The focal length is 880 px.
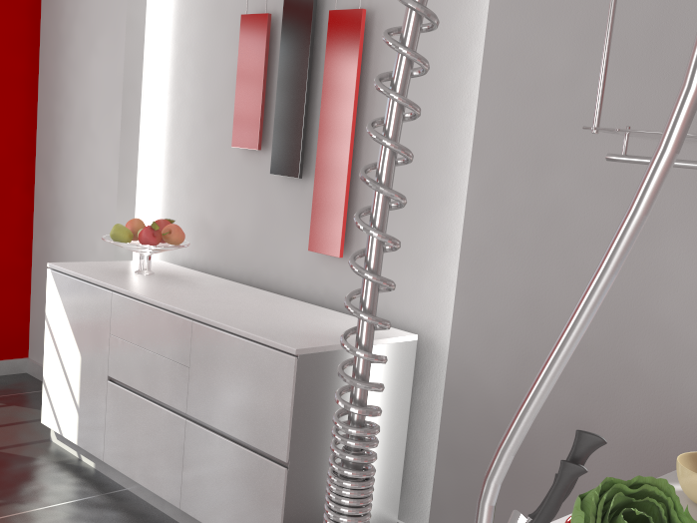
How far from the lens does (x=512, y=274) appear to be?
2.87 meters

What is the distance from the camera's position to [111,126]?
15.4 ft

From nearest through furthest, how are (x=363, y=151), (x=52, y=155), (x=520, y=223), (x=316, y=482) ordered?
(x=520, y=223)
(x=316, y=482)
(x=363, y=151)
(x=52, y=155)

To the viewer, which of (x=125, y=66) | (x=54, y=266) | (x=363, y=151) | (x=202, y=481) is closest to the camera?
(x=202, y=481)

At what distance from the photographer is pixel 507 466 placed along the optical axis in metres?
0.52

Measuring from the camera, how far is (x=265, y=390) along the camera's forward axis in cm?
306

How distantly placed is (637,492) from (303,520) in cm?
188

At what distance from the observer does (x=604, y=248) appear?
8.62 feet

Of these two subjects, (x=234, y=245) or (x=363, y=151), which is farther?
(x=234, y=245)

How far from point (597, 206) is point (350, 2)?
1567 mm

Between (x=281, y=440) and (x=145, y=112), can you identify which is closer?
(x=281, y=440)

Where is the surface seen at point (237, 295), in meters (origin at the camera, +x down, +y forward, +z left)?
(0.15, 3.82, 0.47)

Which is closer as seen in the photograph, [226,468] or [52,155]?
[226,468]

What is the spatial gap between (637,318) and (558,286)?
283 mm

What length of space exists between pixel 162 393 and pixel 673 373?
6.52 ft

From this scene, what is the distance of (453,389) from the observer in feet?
10.0

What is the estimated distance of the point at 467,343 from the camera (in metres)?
3.01

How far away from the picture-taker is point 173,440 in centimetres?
348

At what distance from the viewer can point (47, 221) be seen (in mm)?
5245

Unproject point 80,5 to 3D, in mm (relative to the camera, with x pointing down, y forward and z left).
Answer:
(-1375, 4891, 1442)

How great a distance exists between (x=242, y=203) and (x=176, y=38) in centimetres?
100

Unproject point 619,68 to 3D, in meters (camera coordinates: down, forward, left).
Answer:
(-0.57, 2.59, -0.80)

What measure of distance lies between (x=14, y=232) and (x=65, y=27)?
1224 millimetres
